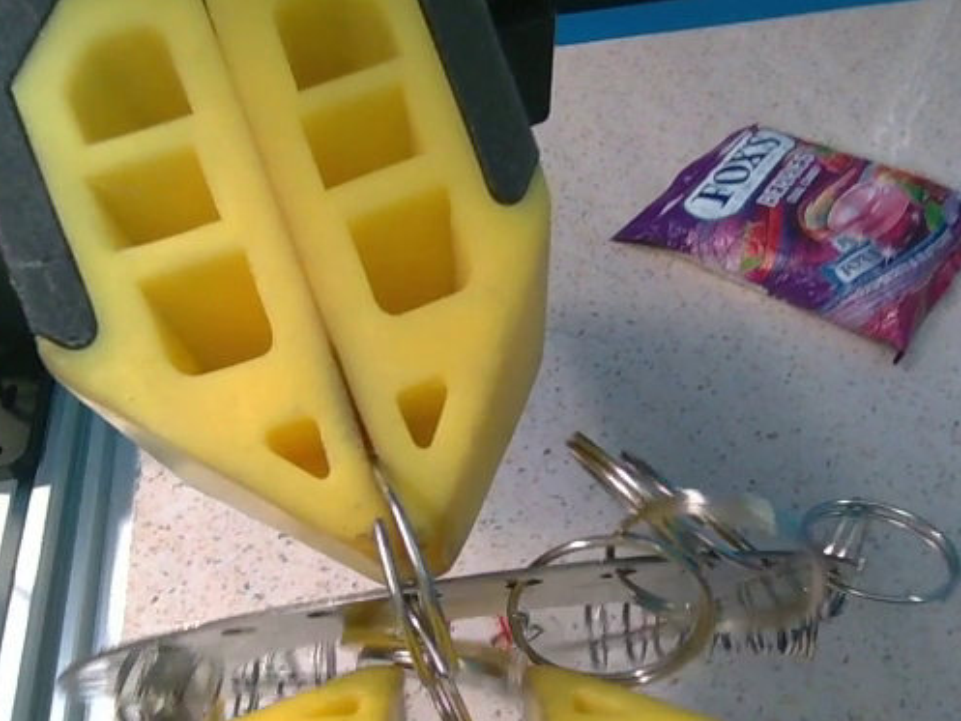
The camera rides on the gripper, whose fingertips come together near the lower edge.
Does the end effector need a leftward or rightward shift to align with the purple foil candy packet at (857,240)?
right
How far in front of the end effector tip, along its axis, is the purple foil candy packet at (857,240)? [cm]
32.3
